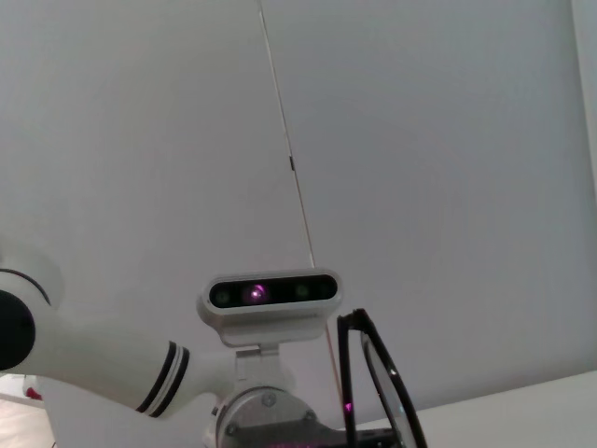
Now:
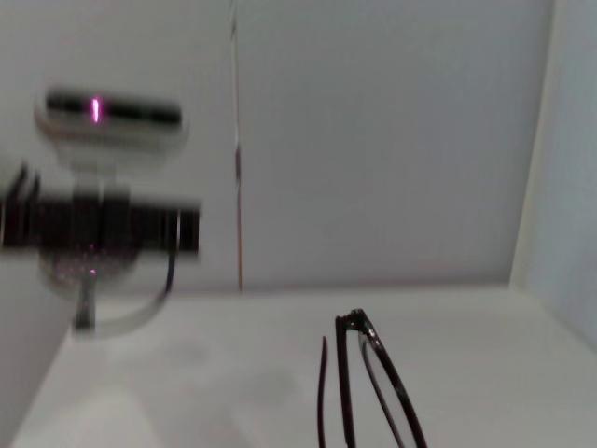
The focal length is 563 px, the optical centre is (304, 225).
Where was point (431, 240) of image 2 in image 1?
[531, 314]
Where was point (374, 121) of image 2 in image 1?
[447, 212]
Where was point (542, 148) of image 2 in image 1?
out of view
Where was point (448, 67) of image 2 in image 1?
[506, 149]
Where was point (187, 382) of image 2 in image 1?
out of view
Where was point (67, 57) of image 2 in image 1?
[169, 214]
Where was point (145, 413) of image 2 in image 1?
out of view
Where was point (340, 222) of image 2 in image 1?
[435, 313]
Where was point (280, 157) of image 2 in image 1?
[365, 262]
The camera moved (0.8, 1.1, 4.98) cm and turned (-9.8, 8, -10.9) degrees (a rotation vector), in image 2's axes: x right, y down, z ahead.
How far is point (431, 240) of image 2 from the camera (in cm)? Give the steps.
In image 1: (531, 314)
Lens distortion: small
Corrected for the turn = (531, 314) rotated by (9.8, -8, 10.9) degrees = (431, 247)
Parallax in y = 247 - 240 = 7 px, too small to triangulate
Depth: about 82.0 cm
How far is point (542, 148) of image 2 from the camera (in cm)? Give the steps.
In image 1: out of view, so can't triangulate
Depth: about 74.8 cm
